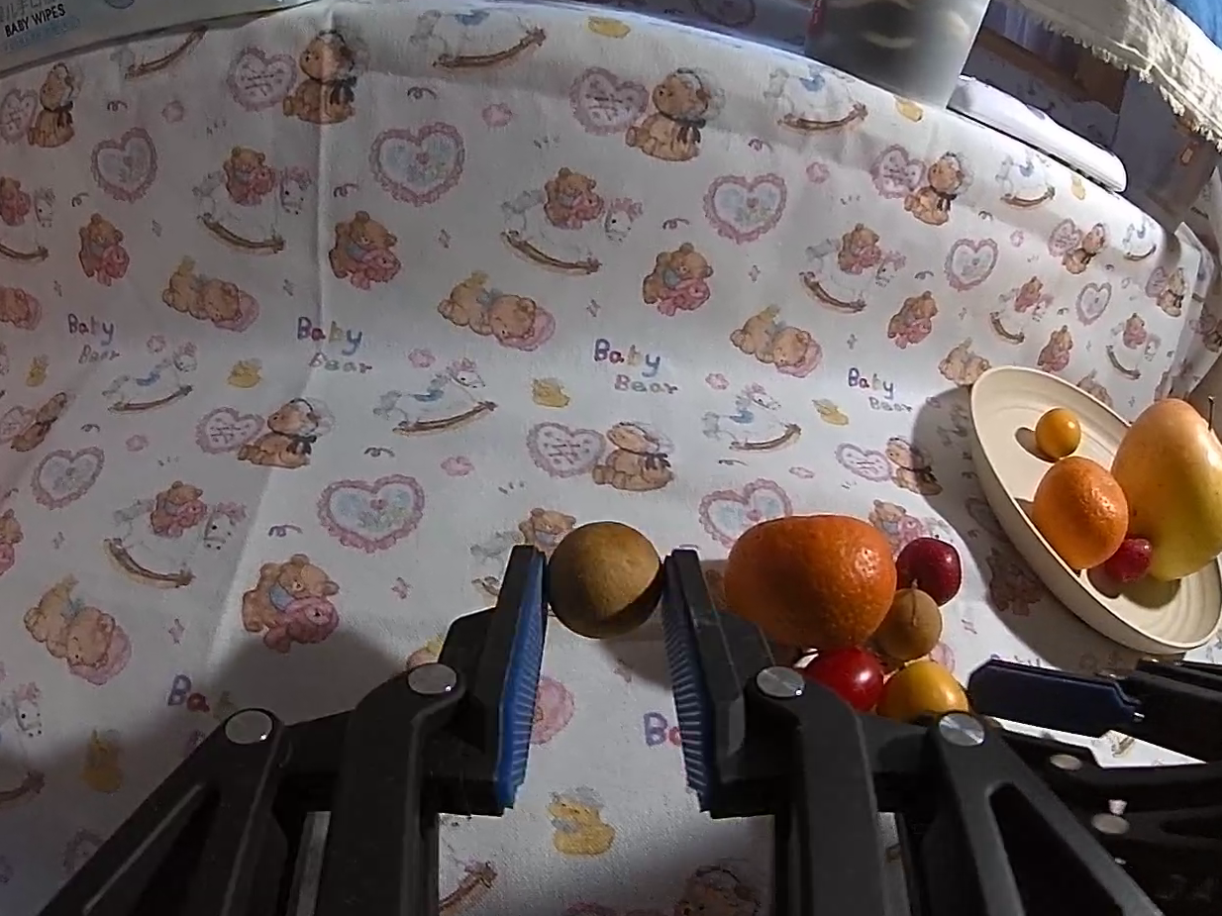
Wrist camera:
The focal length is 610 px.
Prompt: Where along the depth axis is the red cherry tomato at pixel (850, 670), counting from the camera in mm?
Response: Close to 148 mm.

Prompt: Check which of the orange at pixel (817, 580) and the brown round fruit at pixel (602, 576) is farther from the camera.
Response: The orange is the more distant one.

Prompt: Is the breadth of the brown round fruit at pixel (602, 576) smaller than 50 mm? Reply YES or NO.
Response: YES

